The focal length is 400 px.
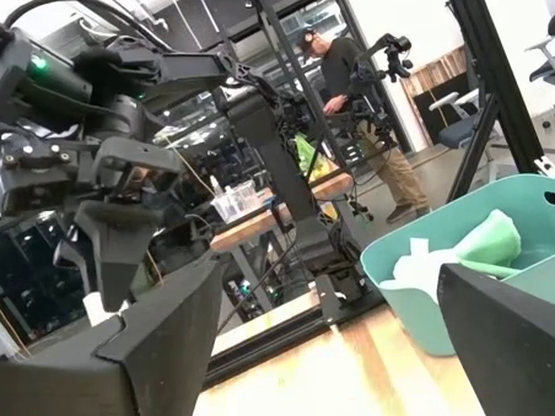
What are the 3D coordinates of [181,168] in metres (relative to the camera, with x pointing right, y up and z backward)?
(-0.070, 0.029, -0.294)

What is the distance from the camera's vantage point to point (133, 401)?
61 mm

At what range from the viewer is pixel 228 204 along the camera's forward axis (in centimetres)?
228.4

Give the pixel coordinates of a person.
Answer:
(351, 96)

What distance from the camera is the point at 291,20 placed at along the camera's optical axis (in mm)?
3874

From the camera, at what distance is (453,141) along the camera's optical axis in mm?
3026

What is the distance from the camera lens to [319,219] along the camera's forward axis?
646mm

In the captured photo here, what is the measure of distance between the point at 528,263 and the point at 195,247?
4.390 meters

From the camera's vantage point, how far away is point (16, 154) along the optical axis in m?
0.294

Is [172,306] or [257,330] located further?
[257,330]

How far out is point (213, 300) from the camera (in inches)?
3.81

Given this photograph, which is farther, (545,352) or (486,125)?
(486,125)

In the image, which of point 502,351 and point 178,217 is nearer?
point 502,351

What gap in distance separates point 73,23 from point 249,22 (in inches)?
64.40

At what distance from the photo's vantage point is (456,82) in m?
3.942

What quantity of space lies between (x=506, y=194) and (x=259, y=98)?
0.398 m

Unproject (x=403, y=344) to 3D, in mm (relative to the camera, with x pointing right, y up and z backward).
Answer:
(178, -192, -550)

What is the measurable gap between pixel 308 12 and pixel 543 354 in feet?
14.023
